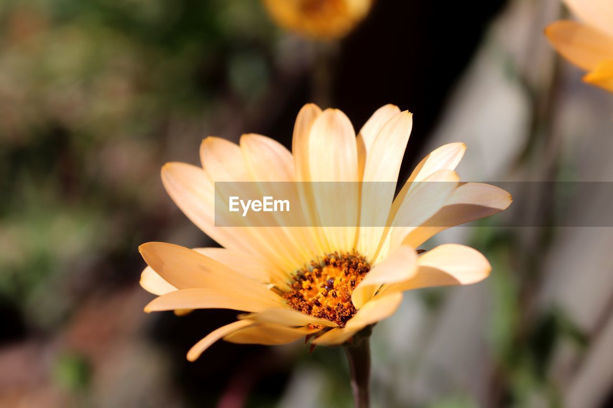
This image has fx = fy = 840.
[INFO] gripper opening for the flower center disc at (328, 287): 1.4 cm.
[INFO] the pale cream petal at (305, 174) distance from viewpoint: 13.5 cm.
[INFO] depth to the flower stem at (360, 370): 12.2 cm.
